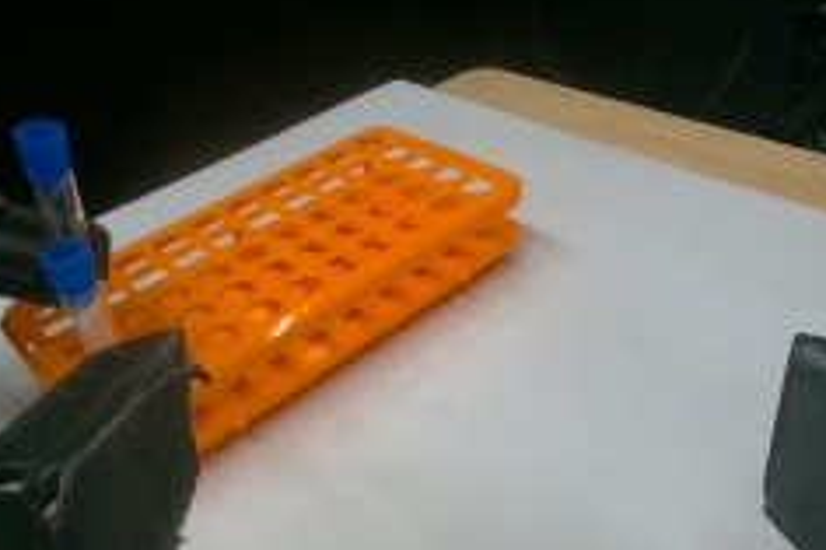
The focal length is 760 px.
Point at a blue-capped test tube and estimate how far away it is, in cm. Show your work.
Location: (36, 134)
Endpoints: (36, 121), (65, 237)
Size in the image = √((65 - 36)² + (237 - 121)²) = 120 px
True size ≈ 3.8 cm
Depth = focal length × true size / size in the image = 760 × 3.8 / 120 = 24.1 cm
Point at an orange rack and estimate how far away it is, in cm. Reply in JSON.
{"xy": [327, 253], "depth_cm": 36.2}
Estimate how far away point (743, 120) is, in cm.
156.4
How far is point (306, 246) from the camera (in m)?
0.37
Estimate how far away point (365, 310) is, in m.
0.37
